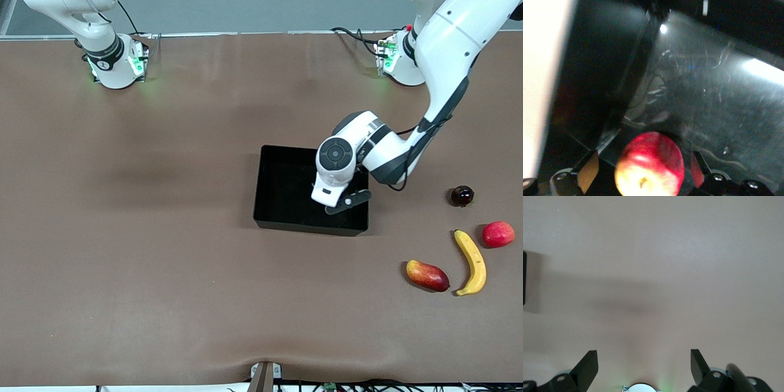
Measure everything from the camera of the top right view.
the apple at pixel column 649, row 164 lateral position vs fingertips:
Right by 0.006 metres.
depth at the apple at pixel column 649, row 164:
0.142 metres.
